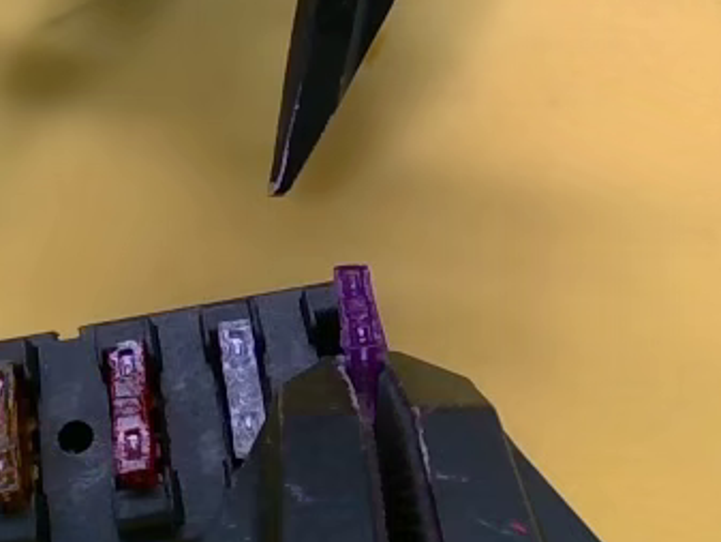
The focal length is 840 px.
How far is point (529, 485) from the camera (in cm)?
7.2
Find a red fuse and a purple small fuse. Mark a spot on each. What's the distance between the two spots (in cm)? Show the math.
Red fuse: pixel (135, 450), depth ≈ 11.8 cm
Purple small fuse: pixel (360, 324), depth ≈ 10.8 cm
Gap across the image ≈ 3.6 cm
Depth gap = 11.8 - 10.8 = 1.0 cm
Straight-line distance = √(gap across the image² + depth gap²) = √(3.6² + 1.0²) = 3.7 cm
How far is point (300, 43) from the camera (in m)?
0.15
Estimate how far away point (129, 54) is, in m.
0.18
